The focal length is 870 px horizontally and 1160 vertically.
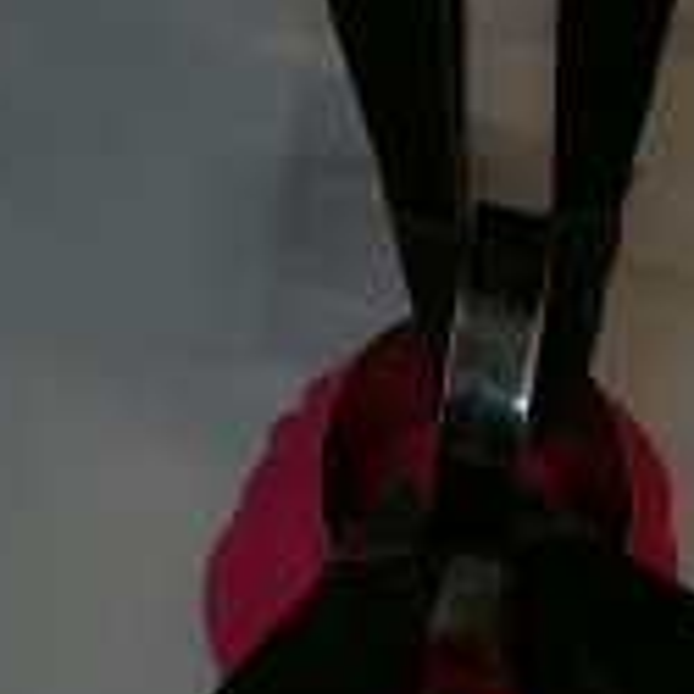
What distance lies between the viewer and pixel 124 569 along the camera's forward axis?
0.523ft

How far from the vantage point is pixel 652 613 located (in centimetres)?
9.7

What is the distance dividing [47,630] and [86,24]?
4.34 inches

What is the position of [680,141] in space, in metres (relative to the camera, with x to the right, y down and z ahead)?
(0.077, -0.036, 0.196)

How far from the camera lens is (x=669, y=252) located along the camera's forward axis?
0.182 metres

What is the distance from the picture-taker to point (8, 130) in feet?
0.657

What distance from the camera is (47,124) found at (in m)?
0.201

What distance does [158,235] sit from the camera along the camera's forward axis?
0.188m

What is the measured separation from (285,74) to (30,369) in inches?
3.00

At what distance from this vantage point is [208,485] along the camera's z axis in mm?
166

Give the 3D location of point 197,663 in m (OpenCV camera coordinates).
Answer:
(-0.026, 0.041, 0.152)

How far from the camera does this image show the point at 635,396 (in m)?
0.169

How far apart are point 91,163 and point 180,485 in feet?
0.203

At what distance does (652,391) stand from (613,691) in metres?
0.095

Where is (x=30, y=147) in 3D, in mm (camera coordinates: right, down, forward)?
(-67, -32, 198)

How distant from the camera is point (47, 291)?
18.2 centimetres
